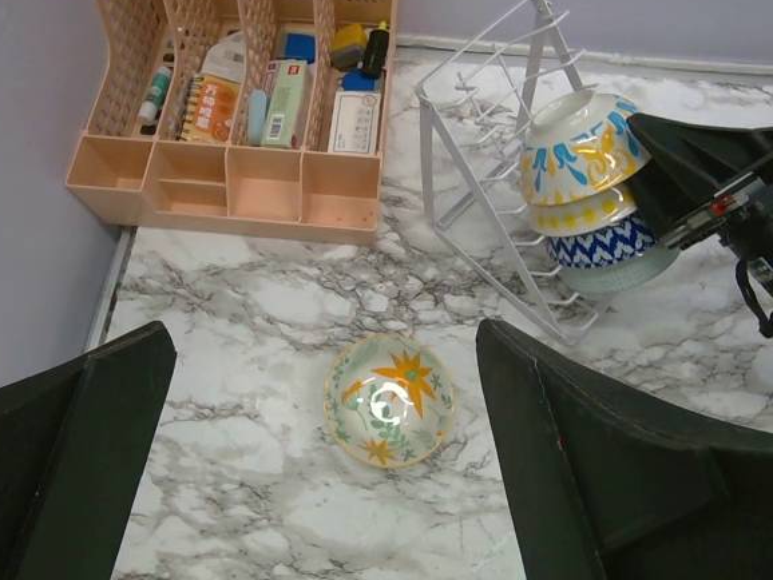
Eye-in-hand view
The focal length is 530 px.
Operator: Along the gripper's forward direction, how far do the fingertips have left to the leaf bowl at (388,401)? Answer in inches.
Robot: 6.0 inches from the fingertips.
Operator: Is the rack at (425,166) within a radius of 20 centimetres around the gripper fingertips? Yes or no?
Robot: no
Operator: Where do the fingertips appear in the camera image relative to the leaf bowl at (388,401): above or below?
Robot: The fingertips appear above the leaf bowl at (388,401) in the camera image.
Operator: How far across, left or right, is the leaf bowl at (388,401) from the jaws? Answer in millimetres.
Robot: My estimate is 47 millimetres to the right.
